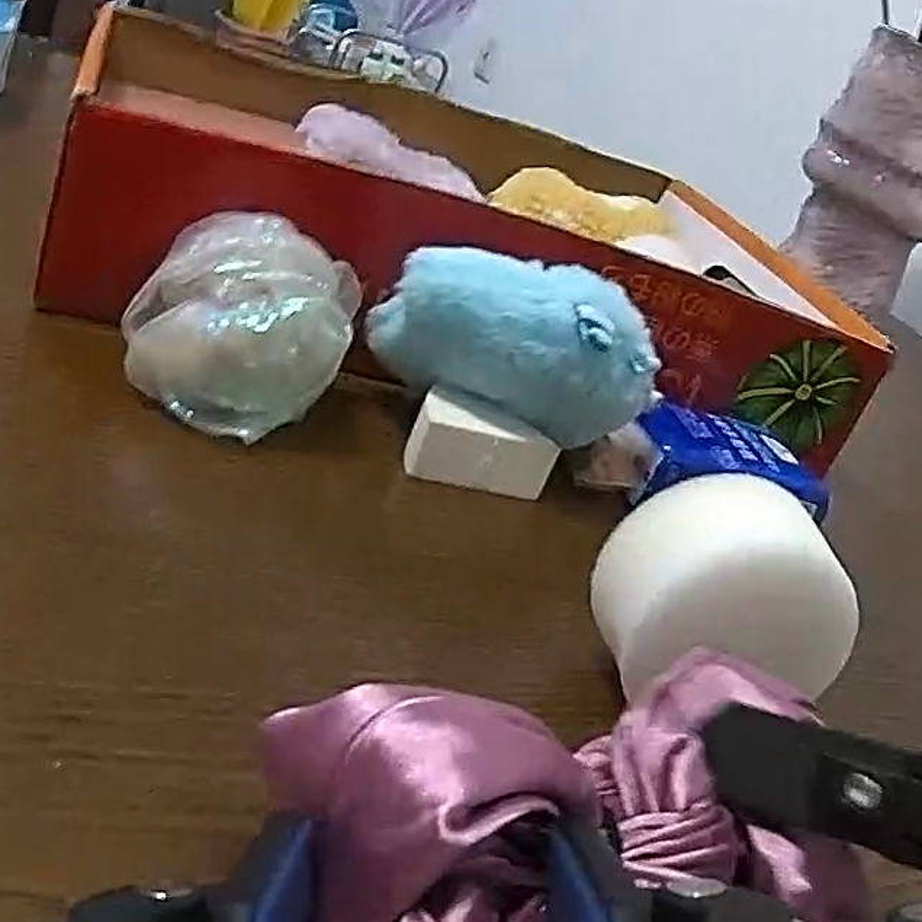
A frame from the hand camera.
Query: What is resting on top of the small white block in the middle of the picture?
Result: It is a fuzzy light blue plush toy.
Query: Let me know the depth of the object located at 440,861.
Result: 13.4 centimetres
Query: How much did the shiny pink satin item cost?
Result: Can't tell from the photo.
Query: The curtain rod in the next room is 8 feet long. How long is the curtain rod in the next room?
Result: The curtain rod is 8 feet long.
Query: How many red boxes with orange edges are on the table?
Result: Just one.
